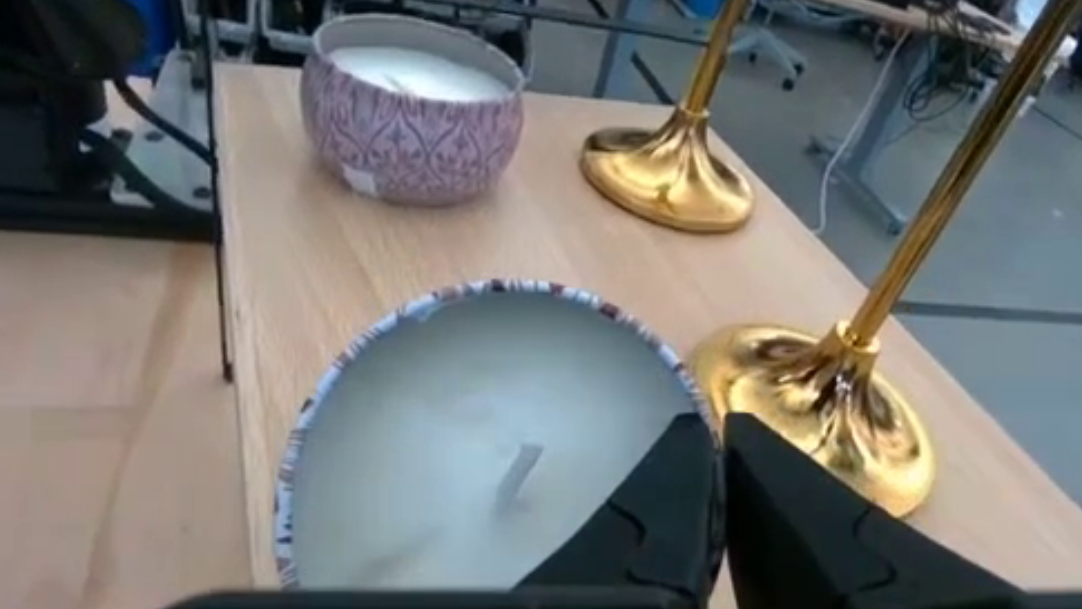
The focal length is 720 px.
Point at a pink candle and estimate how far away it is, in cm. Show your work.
Pixel: (418, 110)
Opposite edges: (301, 84), (517, 138)
Apparent size = √((517 - 301)² + (138 - 84)²) = 223 px
Real size ≈ 5.9 cm
Distance from the camera = focal length · real size / apparent size = 720 · 5.9 / 223 = 19.0 cm
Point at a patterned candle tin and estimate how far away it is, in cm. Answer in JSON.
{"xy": [471, 438], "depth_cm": 11.0}
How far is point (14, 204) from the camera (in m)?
0.344
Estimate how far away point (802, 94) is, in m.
3.602
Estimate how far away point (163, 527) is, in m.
0.263
